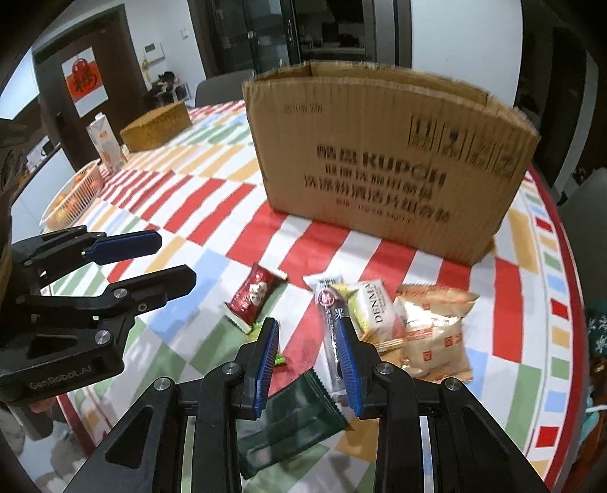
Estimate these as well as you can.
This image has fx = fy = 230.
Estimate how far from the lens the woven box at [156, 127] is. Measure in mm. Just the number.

475

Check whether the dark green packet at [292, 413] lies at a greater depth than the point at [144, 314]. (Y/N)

N

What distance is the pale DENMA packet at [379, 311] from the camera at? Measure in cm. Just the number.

15.9

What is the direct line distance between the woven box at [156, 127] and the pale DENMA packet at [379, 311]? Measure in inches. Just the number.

27.7

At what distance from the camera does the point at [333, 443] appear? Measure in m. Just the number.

0.129

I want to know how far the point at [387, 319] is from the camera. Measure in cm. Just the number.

15.8

